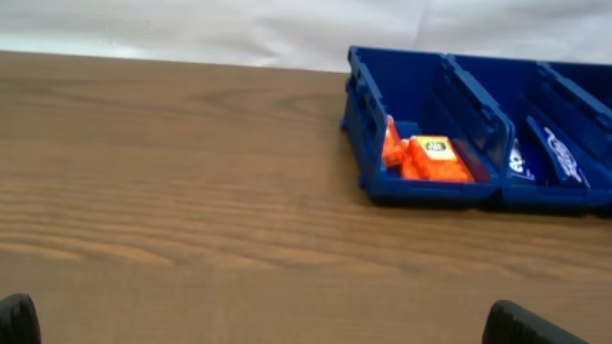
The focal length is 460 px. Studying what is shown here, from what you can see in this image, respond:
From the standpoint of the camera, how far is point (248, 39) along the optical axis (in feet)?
1.875

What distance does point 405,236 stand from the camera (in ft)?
1.227

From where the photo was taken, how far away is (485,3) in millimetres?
574

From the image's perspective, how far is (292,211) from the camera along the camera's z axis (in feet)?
1.243

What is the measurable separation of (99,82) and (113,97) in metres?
0.043

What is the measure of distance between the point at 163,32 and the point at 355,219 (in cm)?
34.8

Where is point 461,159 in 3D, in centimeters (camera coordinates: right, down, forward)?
(13.2, -1.1, 41.6)

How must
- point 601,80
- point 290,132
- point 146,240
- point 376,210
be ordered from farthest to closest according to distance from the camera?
point 601,80, point 290,132, point 376,210, point 146,240

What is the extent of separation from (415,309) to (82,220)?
246mm

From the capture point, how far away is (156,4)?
21.01 inches

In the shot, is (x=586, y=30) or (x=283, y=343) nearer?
(x=283, y=343)

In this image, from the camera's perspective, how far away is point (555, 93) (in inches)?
18.15

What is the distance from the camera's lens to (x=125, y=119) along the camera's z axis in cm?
45.8

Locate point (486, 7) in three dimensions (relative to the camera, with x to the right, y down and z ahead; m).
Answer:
(0.215, -0.198, 0.576)

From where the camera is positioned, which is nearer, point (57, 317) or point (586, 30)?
point (57, 317)

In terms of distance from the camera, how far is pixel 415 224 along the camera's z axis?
38.7cm

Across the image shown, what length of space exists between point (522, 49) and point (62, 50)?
586mm
